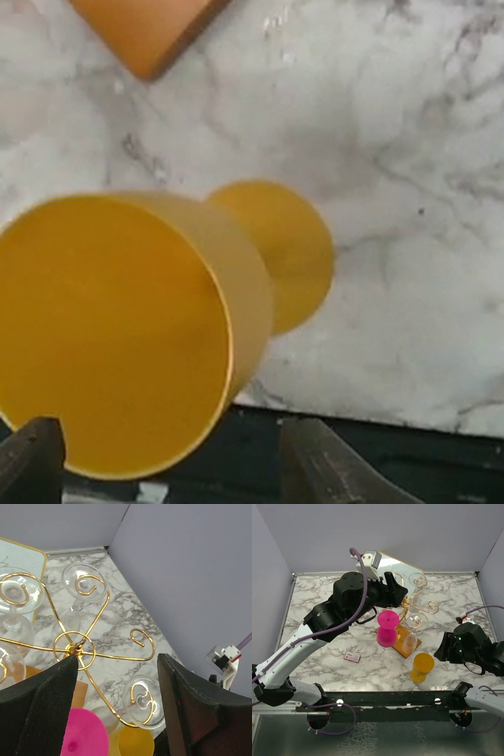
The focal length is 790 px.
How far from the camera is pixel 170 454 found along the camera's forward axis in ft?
0.697

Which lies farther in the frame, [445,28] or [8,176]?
[8,176]

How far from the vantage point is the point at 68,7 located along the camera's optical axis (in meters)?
0.383

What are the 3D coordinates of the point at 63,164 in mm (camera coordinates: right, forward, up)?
(-95, 395, 43)

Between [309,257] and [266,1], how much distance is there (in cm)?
11.5

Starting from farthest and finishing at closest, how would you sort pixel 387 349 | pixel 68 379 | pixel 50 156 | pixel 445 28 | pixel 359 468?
pixel 50 156
pixel 387 349
pixel 445 28
pixel 68 379
pixel 359 468

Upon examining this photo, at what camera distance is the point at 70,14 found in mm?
383

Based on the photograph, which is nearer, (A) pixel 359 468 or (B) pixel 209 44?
(A) pixel 359 468

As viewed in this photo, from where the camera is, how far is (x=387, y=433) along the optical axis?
37.1cm

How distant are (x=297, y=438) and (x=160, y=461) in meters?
0.099

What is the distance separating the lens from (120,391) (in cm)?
23.9

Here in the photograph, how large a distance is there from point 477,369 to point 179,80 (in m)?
0.189

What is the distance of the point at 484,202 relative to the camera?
1.131 feet

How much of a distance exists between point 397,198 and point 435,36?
0.223 ft

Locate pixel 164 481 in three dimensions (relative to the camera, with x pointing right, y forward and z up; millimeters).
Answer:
(-47, 405, -122)

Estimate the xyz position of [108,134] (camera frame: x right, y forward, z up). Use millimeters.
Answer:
(-70, 386, 57)

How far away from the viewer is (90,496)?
417 millimetres

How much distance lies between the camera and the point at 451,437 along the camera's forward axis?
363mm

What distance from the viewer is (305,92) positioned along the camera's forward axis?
359 mm

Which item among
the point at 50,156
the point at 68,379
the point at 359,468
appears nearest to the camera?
the point at 359,468

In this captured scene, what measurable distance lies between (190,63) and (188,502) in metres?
0.221

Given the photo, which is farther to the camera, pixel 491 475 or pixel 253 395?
pixel 253 395

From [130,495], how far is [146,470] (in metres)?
0.210
